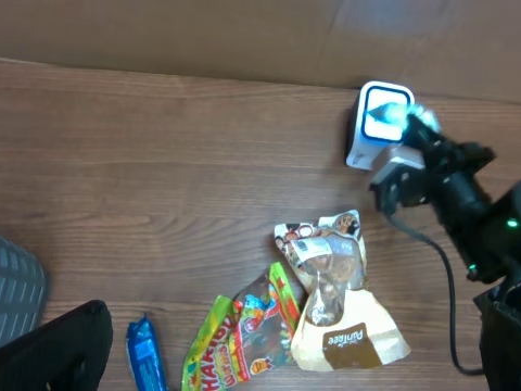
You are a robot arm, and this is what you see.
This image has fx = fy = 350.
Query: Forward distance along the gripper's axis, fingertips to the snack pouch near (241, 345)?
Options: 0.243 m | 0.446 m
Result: 0.243 m
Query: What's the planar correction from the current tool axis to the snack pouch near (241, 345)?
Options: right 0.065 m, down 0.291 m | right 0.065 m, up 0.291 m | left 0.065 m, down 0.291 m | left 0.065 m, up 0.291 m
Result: left 0.065 m, down 0.291 m
